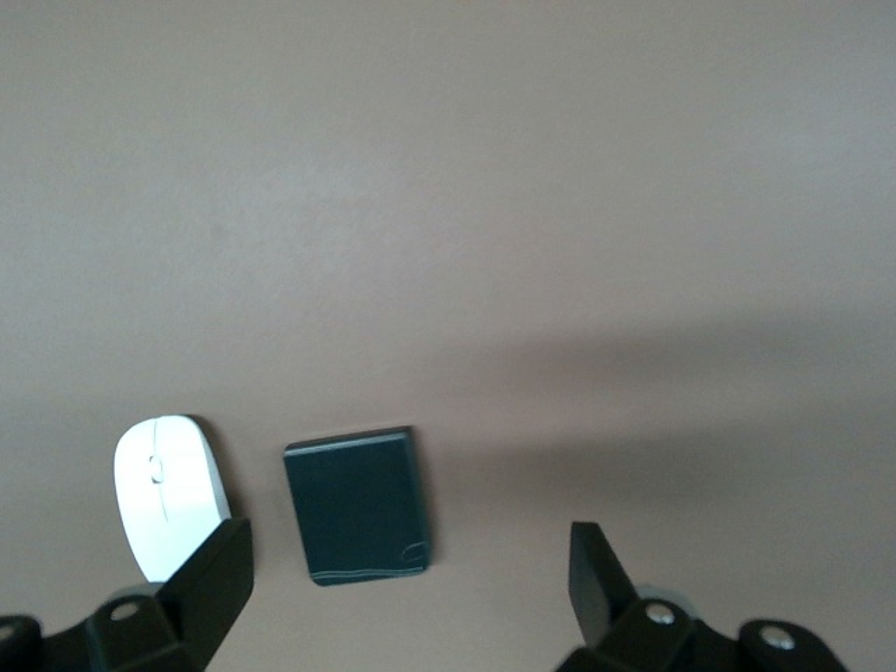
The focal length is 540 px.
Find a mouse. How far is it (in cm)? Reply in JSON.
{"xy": [170, 489], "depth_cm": 29.9}
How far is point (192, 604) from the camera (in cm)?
11.6
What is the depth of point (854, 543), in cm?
30.0
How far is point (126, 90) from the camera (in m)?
0.297
